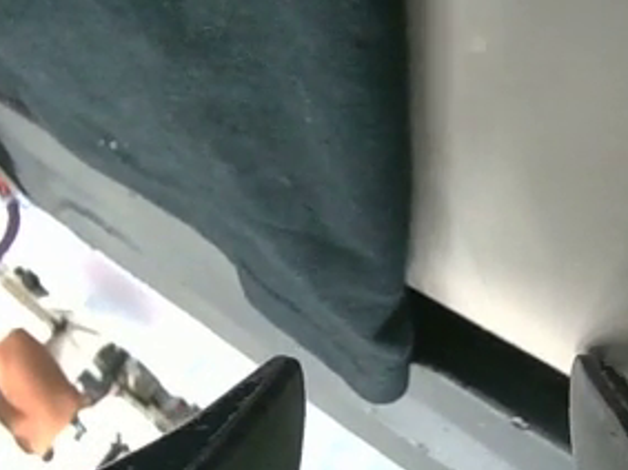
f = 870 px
**Question:** Which is the far one, point (x=411, y=453) or point (x=433, y=21)?
**Answer:** point (x=411, y=453)

**Question:** What's the depth to point (x=32, y=138)?
**Answer:** about 0.343 metres

**Question:** Please tell me the depth of point (x=471, y=45) as seen from the camera.
**Answer:** about 0.099 metres

